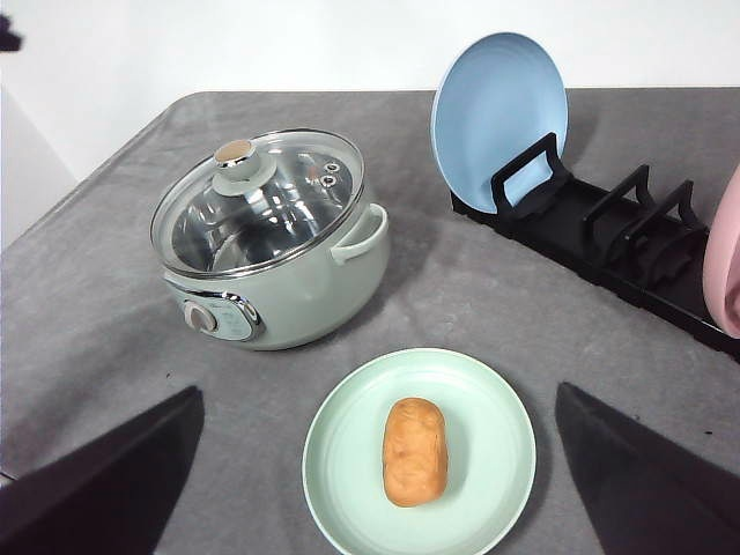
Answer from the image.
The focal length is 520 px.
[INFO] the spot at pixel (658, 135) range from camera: 69.4 centimetres.
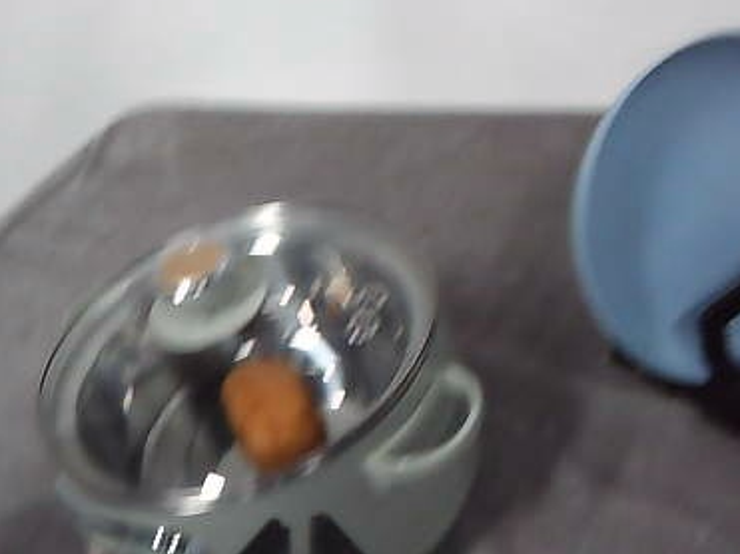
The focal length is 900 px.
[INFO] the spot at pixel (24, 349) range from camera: 79.8 centimetres.
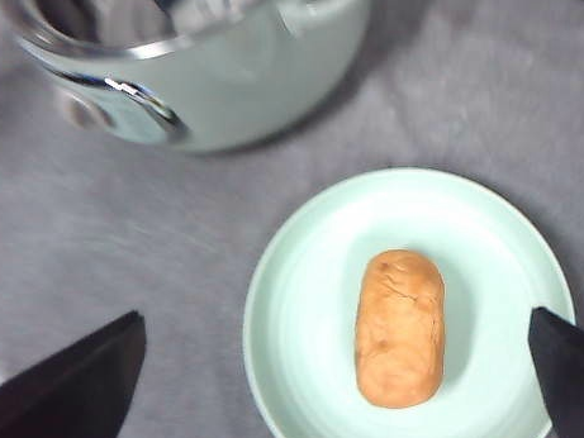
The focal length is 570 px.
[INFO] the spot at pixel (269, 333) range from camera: 37.8 centimetres.
